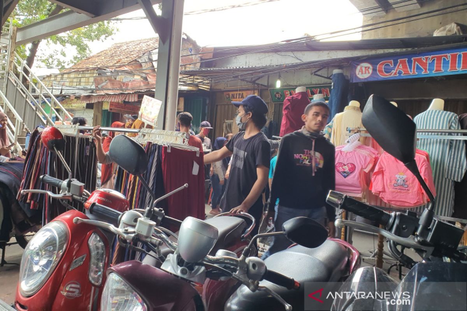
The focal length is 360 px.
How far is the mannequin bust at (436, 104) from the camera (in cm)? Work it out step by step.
Endpoints: (427, 108), (444, 108)
Real span ~ 19.0 cm
Span in pixels = 444 - 427 = 17 px
Distance from the camera = focal length * real span / span in pixels = 360 * 19.0 / 17 = 402.4 cm
